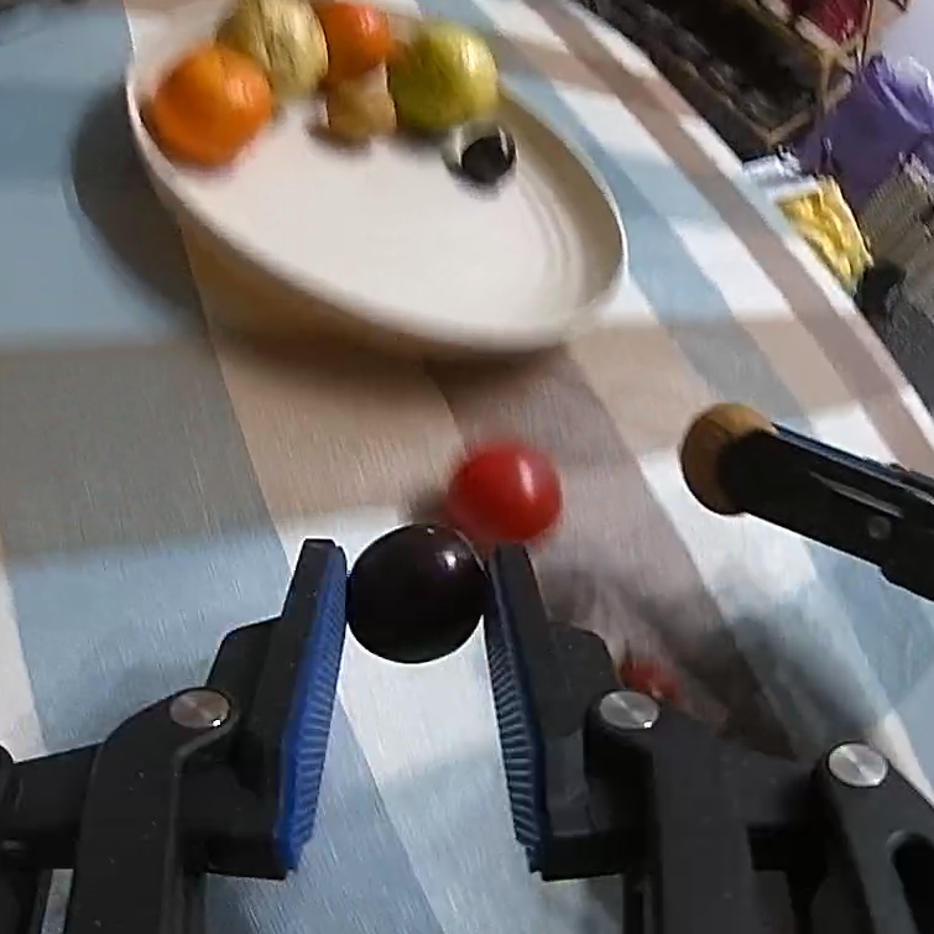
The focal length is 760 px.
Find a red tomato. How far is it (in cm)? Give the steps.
Pixel: (504, 495)
Opposite edges: (445, 493), (560, 490)
Apparent span = sqrt((560 - 445)^2 + (493 - 490)^2) = 115 px
Physical span: about 3.1 cm
Depth = focal length * physical span / apparent span = 760 * 3.1 / 115 = 20.5 cm
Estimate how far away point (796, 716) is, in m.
0.210
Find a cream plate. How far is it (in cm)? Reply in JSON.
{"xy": [535, 285], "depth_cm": 29.2}
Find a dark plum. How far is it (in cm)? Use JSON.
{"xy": [417, 594], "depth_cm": 11.9}
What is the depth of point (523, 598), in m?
0.103
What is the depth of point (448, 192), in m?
0.310
